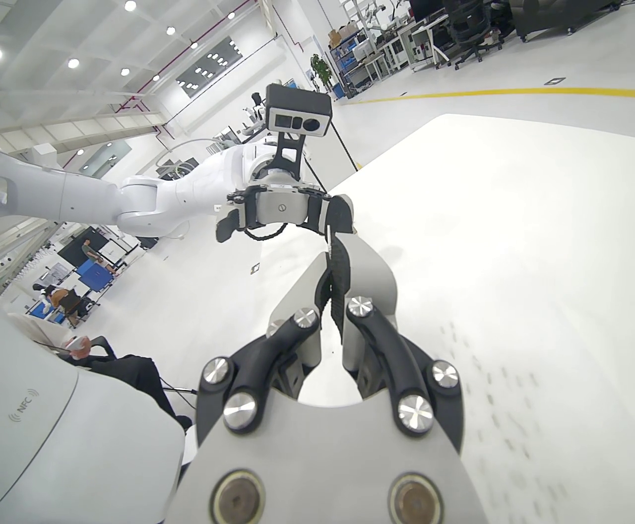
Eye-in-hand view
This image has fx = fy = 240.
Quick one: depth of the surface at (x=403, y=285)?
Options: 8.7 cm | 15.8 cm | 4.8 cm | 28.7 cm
28.7 cm
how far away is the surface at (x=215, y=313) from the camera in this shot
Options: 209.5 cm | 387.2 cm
209.5 cm
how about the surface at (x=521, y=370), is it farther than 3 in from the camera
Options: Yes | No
Yes
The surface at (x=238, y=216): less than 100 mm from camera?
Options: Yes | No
No
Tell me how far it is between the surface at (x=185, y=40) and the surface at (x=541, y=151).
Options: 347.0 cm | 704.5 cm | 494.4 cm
704.5 cm
